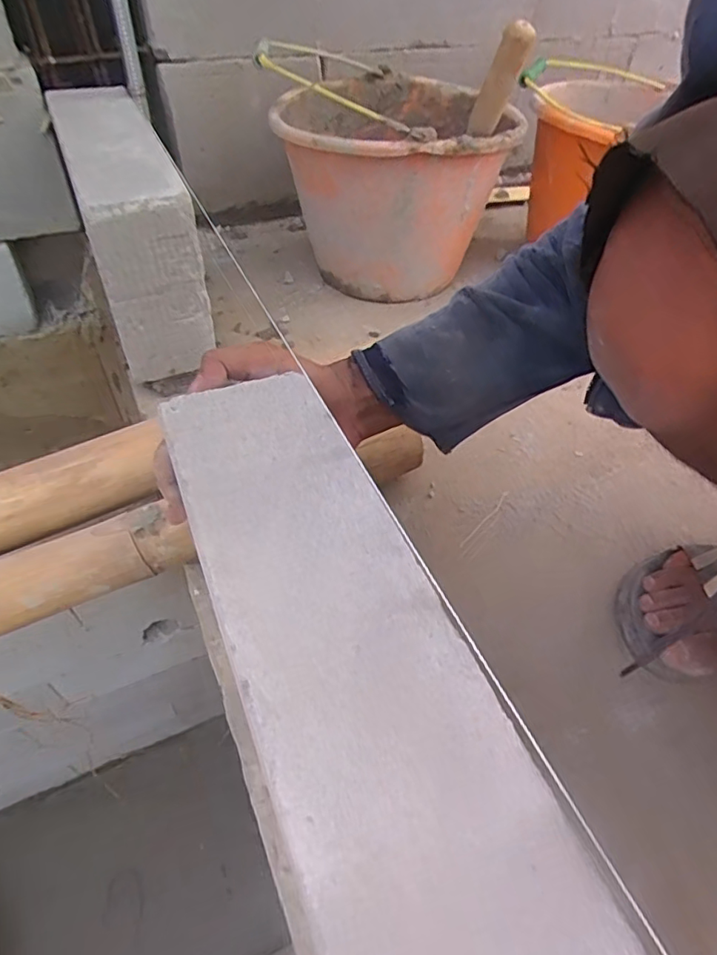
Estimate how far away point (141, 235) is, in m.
0.65
